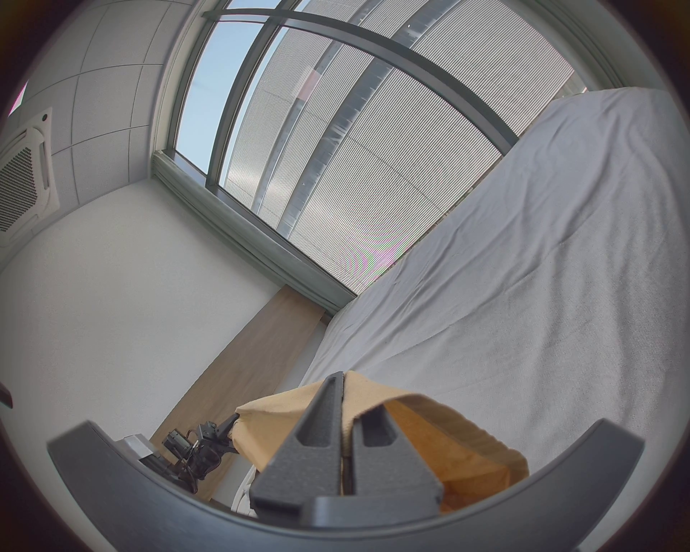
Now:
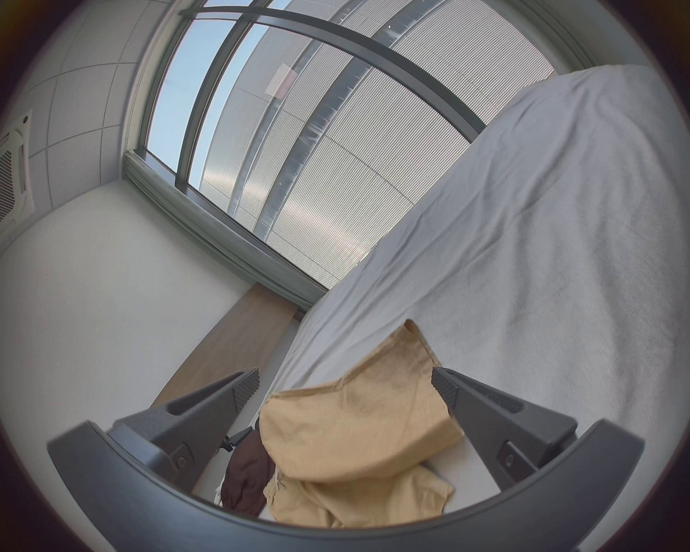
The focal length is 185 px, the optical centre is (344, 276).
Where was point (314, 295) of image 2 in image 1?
[342, 299]
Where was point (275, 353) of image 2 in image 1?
[303, 354]
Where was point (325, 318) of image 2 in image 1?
[357, 324]
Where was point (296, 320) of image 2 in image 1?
[323, 322]
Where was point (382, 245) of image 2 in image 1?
[415, 255]
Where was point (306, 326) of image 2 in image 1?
[334, 330]
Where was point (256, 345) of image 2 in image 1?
[284, 346]
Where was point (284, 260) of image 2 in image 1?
[313, 263]
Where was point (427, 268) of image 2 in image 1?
[468, 287]
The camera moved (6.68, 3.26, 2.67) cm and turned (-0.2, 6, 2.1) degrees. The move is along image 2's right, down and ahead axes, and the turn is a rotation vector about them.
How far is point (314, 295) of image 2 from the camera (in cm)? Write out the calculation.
In image 1: (342, 299)
Lens distortion: small
With the camera's turn undone = (342, 299) rotated by (0.2, -6, -2.1) degrees = (323, 299)
Shift in x = 323 - 314 = 9 px, too small to triangulate
Estimated depth: about 135.1 cm
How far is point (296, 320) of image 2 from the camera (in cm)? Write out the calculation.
In image 1: (323, 322)
Lens distortion: small
With the camera's turn undone = (323, 322) rotated by (0.2, -6, -2.1) degrees = (305, 323)
Shift in x = 305 - 296 = 9 px, too small to triangulate
Estimated depth: about 139.6 cm
